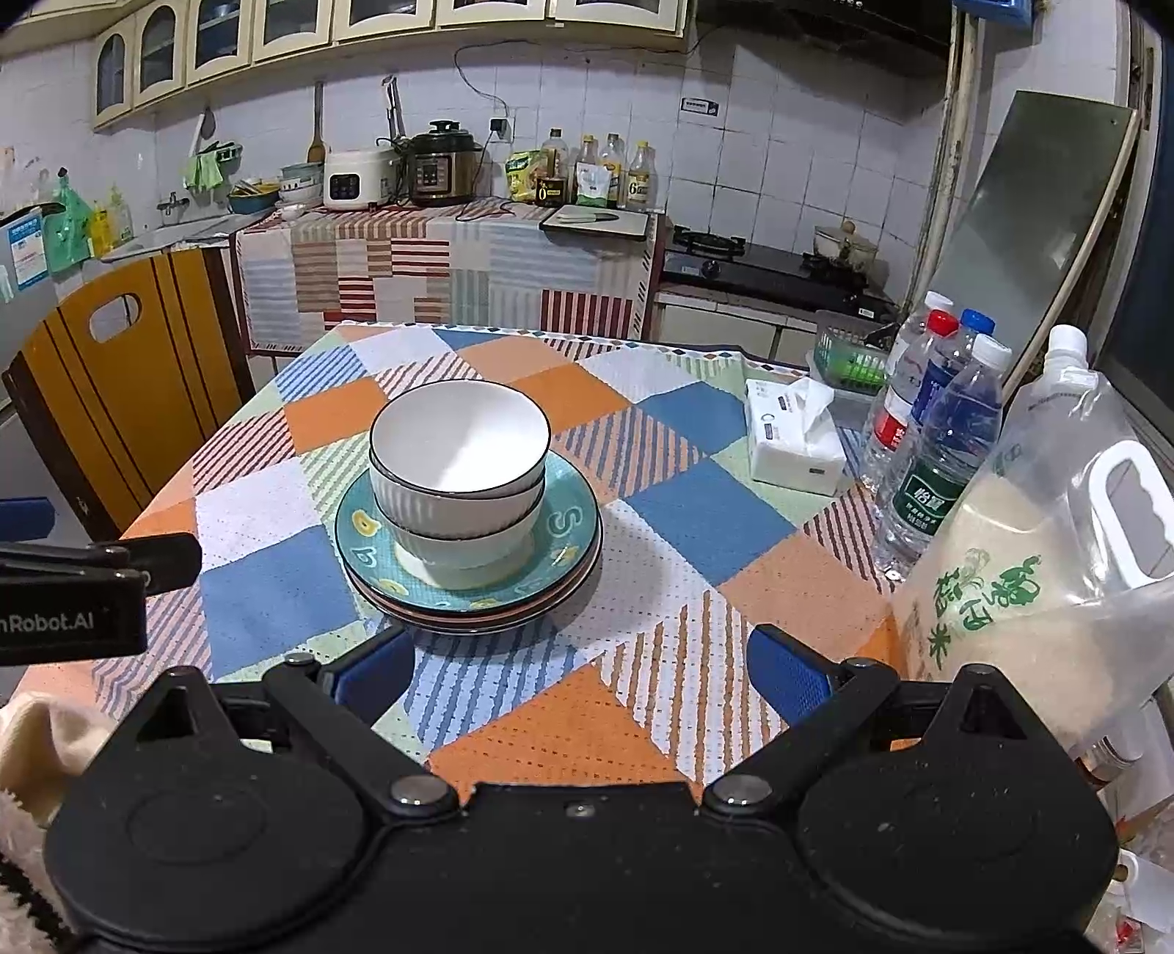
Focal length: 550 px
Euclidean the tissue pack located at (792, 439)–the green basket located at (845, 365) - 17.3 cm
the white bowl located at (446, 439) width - 11.4 cm
